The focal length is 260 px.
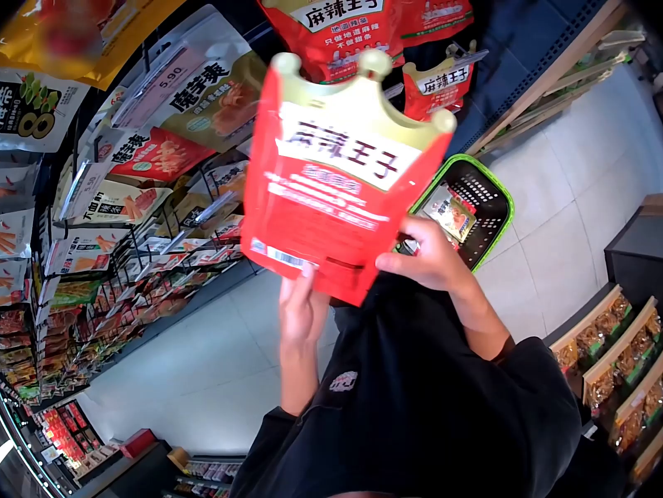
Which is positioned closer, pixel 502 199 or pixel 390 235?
pixel 390 235

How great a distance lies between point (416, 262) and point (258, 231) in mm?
182

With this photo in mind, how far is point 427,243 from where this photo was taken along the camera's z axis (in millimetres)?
274

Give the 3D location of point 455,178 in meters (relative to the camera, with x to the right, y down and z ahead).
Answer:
(0.607, -0.343, 1.111)

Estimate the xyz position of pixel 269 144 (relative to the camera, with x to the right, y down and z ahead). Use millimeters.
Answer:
(-60, -101, 228)

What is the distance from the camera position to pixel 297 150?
225 mm

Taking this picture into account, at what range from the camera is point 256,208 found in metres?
0.27

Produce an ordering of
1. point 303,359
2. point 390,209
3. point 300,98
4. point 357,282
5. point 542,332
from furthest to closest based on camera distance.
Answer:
point 542,332 → point 303,359 → point 357,282 → point 390,209 → point 300,98

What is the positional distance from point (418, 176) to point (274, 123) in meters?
0.14

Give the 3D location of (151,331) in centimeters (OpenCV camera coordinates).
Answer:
(-128.1, 58.8, 143.1)

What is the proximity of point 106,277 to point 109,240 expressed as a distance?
1.022ft

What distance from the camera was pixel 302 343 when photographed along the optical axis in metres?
0.33

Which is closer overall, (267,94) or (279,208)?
(267,94)

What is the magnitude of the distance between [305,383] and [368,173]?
0.32m

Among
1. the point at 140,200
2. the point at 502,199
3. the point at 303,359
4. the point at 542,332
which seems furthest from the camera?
the point at 542,332

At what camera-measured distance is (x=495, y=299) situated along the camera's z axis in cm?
129.0

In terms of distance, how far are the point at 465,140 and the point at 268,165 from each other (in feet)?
3.06

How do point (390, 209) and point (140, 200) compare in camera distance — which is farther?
point (140, 200)

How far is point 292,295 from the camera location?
11.96 inches

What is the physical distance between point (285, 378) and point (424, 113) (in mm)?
726

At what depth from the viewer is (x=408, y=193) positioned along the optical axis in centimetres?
24.4

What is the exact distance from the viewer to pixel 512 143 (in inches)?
47.02

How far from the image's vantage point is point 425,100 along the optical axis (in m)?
0.56
